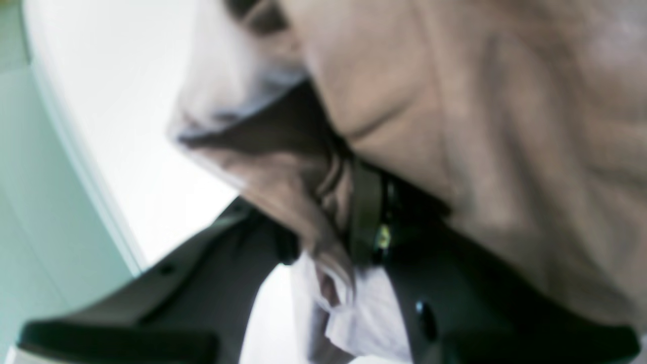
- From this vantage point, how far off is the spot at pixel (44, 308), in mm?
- Approx. 413 mm.
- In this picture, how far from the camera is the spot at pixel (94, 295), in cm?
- Approx. 43.7 cm.
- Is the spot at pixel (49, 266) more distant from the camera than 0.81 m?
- No.
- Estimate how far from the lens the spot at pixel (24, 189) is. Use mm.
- Approx. 371 mm.
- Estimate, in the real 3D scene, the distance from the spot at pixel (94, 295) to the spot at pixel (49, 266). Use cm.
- Approx. 7.6 cm.
